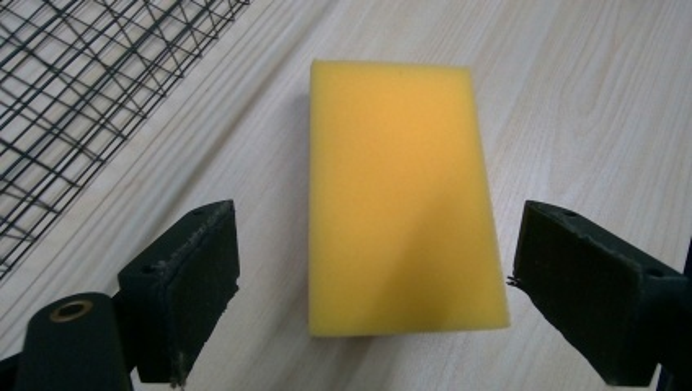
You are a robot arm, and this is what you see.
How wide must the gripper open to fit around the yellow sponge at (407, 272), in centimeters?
6.8 cm
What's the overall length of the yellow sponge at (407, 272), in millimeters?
105 mm
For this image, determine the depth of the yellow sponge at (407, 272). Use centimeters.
12.4 cm
